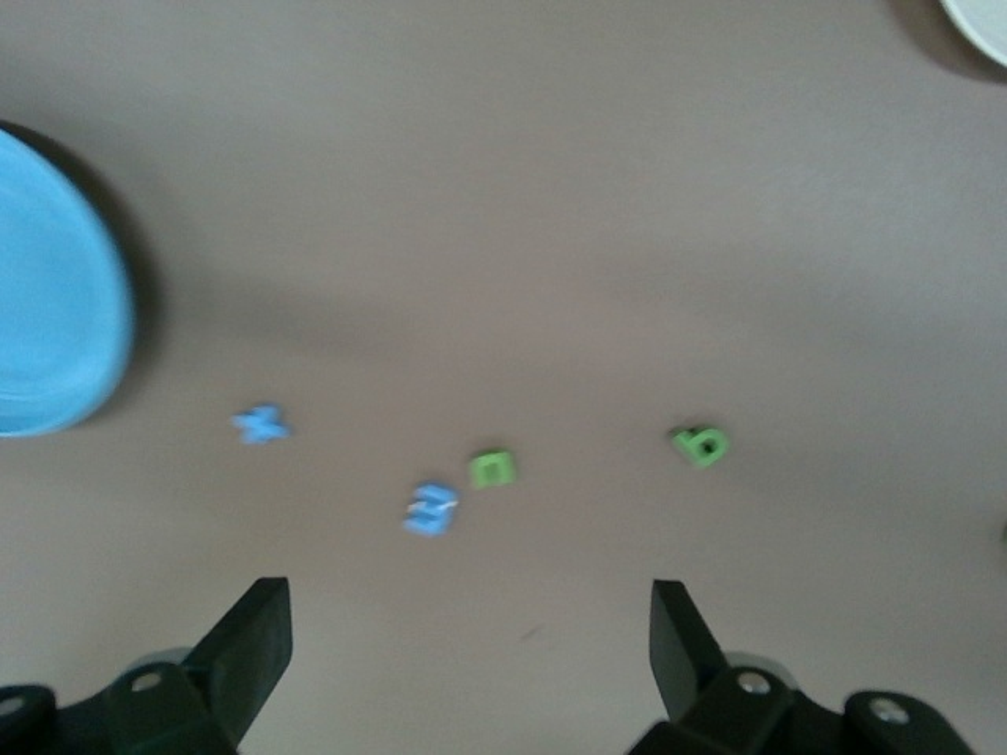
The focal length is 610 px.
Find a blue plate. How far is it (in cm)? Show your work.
Location: (65, 283)
Opposite edges: (66, 178), (66, 425)
Apparent span = 425 − 178 = 247 px
True span ≈ 15.1 cm
Depth = focal length × true span ÷ apparent span = 610 × 15.1 ÷ 247 = 37.3 cm
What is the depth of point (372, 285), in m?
0.373
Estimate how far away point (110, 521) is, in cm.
43.6
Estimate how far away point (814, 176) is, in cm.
34.5
